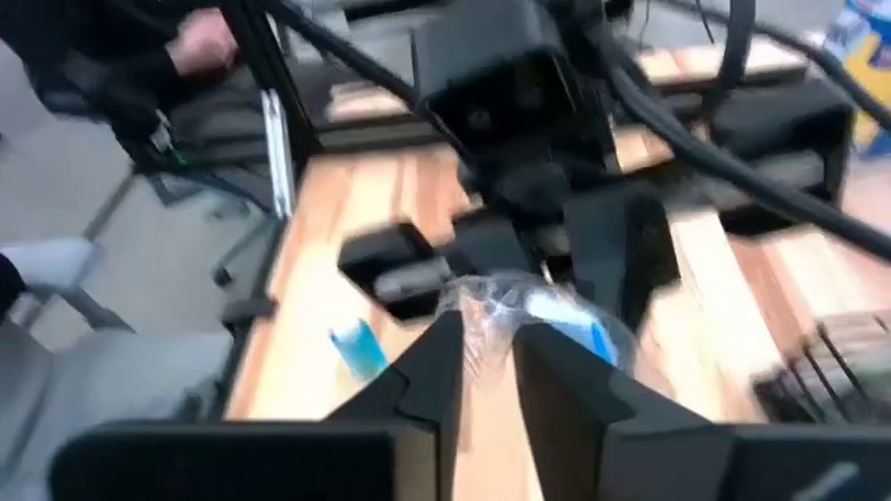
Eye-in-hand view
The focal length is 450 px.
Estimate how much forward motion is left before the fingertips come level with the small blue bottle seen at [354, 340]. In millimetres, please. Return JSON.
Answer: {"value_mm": 232}
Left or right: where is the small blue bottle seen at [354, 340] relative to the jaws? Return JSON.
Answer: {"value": "left"}
